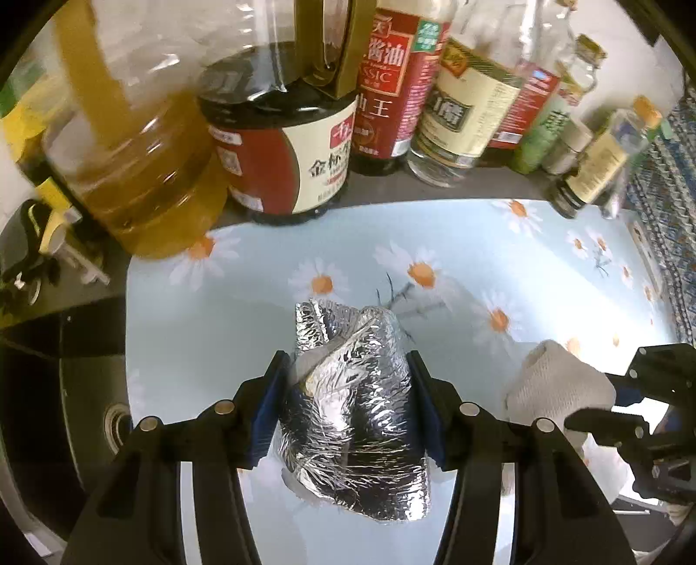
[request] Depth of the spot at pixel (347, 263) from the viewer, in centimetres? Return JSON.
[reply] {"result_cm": 19.4}
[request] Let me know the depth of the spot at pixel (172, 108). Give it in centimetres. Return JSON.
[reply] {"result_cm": 10.1}
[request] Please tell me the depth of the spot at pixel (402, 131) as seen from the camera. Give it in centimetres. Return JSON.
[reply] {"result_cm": 17.6}
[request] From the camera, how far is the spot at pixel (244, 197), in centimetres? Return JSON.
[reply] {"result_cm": 17.0}
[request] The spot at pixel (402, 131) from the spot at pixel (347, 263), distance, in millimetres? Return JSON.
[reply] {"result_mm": 112}
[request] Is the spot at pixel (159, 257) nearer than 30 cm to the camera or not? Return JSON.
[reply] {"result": true}
